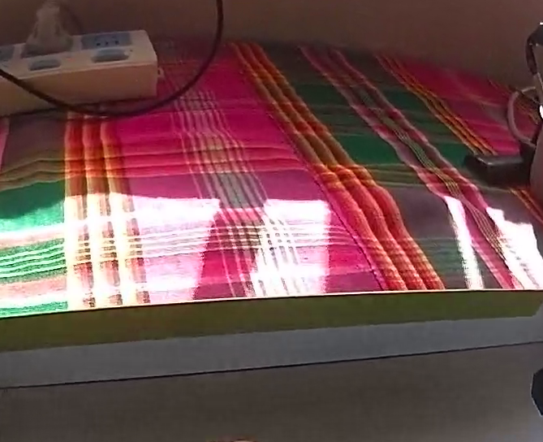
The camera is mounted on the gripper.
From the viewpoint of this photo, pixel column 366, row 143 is 310 mm away.
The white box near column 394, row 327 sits 163 mm from the camera.
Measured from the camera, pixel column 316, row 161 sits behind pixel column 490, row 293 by 117 mm.
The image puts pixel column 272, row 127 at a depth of 303 mm.
